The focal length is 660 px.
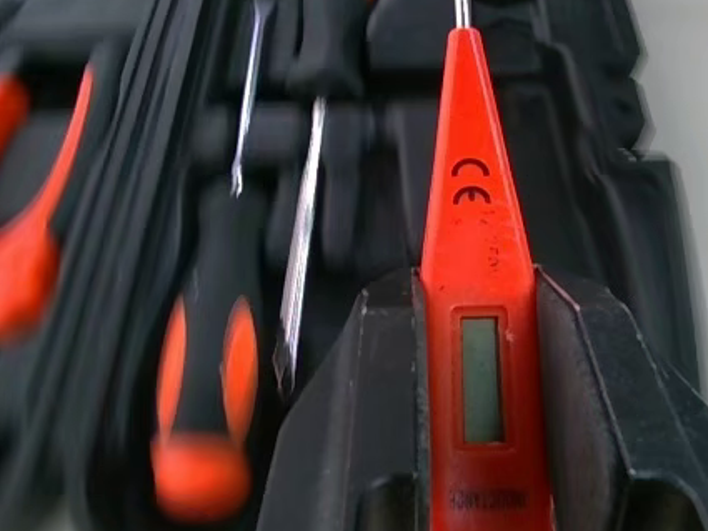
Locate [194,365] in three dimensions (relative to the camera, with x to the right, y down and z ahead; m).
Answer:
(-0.036, 0.023, 0.156)

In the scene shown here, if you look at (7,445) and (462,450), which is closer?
(462,450)

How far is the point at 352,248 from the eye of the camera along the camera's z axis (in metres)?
0.174

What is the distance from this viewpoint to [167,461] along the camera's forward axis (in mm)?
145

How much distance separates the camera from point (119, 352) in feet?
0.522

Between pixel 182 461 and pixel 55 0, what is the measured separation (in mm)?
171

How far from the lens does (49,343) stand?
0.160 m

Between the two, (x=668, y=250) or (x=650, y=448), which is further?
(x=668, y=250)

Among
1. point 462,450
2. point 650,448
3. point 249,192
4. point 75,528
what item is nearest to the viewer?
point 650,448

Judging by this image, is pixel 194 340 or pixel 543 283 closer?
pixel 543 283

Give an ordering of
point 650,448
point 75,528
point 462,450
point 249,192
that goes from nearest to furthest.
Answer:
point 650,448
point 462,450
point 75,528
point 249,192

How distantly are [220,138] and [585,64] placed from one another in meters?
0.108

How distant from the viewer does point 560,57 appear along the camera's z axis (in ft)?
0.635

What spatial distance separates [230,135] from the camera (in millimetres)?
194

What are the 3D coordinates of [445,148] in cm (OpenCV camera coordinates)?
(1.4, -1.7, 9.7)

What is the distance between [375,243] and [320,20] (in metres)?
0.080

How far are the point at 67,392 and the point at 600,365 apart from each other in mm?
127

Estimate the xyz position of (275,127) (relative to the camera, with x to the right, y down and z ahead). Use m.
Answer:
(-0.022, -0.039, 0.191)

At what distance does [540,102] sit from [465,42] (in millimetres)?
103

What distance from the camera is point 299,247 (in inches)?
6.84

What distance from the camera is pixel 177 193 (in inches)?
7.17

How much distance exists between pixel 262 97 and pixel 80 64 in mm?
64

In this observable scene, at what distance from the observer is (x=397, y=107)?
0.191 m
